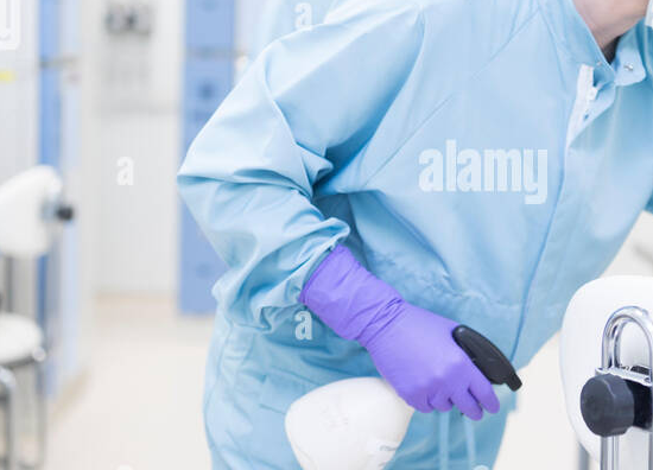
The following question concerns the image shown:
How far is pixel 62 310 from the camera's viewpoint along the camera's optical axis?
14.1 ft

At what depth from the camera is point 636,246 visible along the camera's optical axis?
2.97 m

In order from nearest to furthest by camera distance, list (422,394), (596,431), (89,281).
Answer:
(596,431), (422,394), (89,281)

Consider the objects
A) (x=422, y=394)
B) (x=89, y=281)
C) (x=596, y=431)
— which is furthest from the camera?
(x=89, y=281)

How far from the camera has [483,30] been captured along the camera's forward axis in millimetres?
1514

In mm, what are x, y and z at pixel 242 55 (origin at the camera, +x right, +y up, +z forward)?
(-343, 749, 5337)

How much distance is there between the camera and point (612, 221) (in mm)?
1579

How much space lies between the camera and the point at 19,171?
4.02m

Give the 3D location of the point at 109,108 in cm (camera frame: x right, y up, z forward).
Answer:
(-96, 57, 580)

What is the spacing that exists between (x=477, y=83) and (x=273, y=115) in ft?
0.82

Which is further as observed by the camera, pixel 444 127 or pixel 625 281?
pixel 444 127

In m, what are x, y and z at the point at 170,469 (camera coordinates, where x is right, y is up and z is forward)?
(-0.45, -0.69, 3.79)

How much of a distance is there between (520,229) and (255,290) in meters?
0.33

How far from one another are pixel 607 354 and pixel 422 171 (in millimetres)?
447

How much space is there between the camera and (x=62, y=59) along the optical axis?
4.16 metres

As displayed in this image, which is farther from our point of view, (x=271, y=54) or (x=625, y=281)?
(x=271, y=54)

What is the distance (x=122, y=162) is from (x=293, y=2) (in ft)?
9.89

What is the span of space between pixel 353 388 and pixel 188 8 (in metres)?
4.05

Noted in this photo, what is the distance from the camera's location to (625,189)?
1592 mm

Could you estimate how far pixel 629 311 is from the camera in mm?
1104

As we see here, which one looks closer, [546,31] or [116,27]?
[546,31]

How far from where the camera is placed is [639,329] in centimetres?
115

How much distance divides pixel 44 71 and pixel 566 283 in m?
2.76
